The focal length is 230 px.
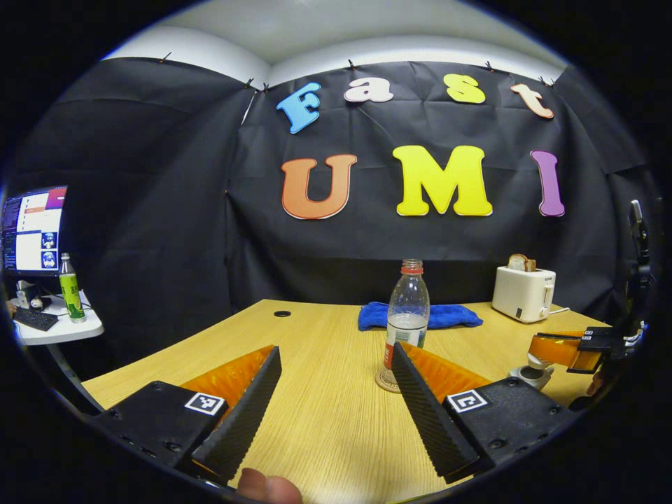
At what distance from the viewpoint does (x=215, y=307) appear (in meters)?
0.767

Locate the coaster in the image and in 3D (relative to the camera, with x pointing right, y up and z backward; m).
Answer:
(386, 382), at (0.073, -0.216, -0.270)

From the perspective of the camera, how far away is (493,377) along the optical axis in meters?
0.238

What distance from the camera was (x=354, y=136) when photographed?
740mm

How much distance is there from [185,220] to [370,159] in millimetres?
701

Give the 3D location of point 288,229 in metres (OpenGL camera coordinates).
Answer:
(-0.167, 0.089, -0.776)

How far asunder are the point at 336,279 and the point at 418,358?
2.048 feet

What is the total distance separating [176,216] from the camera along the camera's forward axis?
2.040ft

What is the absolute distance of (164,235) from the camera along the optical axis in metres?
0.581

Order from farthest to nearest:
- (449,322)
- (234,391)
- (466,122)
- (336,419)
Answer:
1. (466,122)
2. (449,322)
3. (336,419)
4. (234,391)

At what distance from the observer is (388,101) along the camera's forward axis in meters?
0.709

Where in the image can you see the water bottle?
(407, 313)

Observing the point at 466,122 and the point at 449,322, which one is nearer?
the point at 449,322

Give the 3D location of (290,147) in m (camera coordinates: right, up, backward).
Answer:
(-0.186, 0.481, -0.802)

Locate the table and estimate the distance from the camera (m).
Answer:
[326, 420], 0.197 m

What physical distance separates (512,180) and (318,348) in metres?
0.854

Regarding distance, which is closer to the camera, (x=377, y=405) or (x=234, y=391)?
(x=234, y=391)

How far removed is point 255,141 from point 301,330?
0.879 m

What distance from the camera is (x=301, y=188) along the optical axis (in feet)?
2.544

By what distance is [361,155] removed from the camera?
0.729 m
